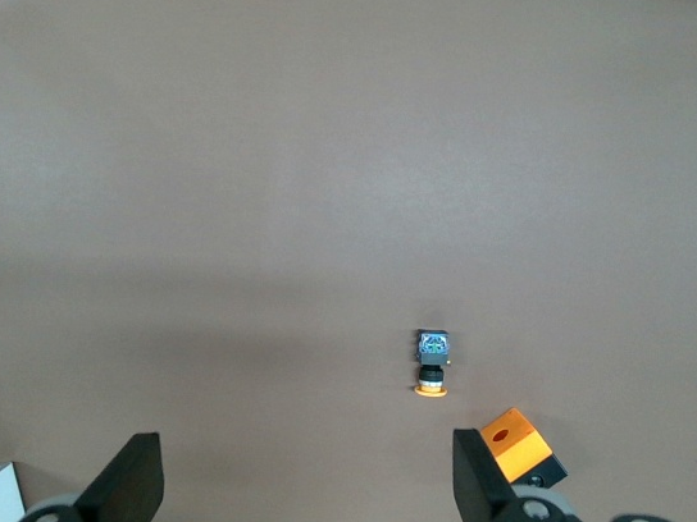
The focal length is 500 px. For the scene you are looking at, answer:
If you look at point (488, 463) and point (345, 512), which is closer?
point (488, 463)

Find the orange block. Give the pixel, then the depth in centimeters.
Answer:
[522, 448], 55.0 centimeters

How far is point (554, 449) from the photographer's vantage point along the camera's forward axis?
0.626 metres

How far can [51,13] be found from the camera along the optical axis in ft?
1.927

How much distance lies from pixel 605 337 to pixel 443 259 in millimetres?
223

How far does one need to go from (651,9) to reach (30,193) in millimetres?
783

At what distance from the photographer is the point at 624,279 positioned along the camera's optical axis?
60.9cm

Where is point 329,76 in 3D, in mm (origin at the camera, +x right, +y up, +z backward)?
(-22, 222, -592)

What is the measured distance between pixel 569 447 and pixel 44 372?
672 millimetres

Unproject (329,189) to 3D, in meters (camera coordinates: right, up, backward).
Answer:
(-0.023, 0.086, -0.602)

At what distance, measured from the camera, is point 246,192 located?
60.3 cm

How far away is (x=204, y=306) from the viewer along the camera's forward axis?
0.614 metres

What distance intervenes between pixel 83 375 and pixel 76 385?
0.017m

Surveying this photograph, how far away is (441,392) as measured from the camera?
1.967 feet

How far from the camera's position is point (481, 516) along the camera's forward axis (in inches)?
4.71

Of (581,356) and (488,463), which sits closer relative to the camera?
(488,463)

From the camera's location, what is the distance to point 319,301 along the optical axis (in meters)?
0.613

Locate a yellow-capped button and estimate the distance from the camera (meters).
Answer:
(432, 363), 0.593 meters
